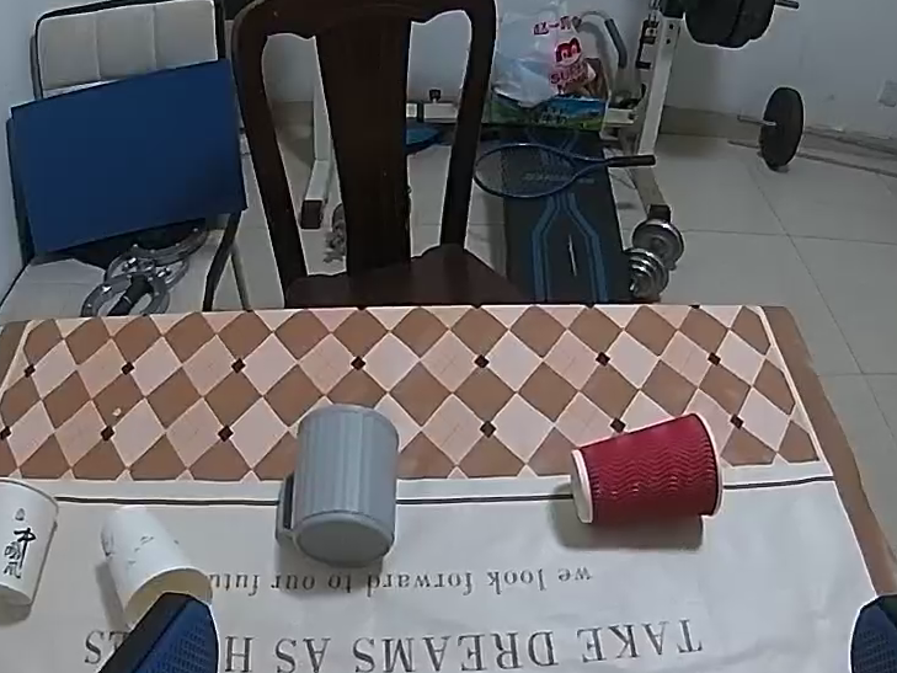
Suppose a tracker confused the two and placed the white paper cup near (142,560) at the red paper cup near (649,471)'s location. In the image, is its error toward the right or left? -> right
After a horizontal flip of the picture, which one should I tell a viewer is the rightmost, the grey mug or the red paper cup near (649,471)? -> the grey mug
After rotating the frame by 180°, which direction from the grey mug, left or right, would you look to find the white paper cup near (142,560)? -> right
